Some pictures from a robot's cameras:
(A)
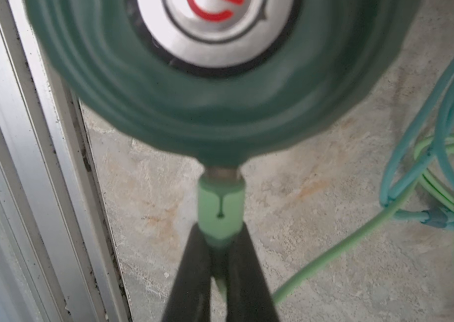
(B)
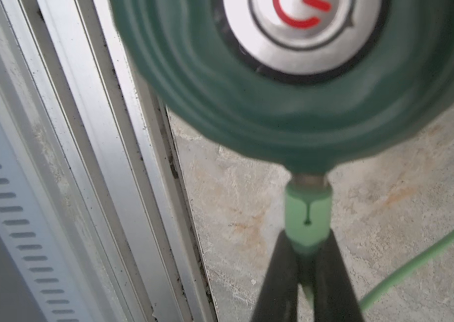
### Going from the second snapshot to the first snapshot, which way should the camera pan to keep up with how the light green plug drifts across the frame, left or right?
left

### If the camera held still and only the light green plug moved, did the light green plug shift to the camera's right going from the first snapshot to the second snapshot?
yes

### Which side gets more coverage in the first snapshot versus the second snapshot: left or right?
right

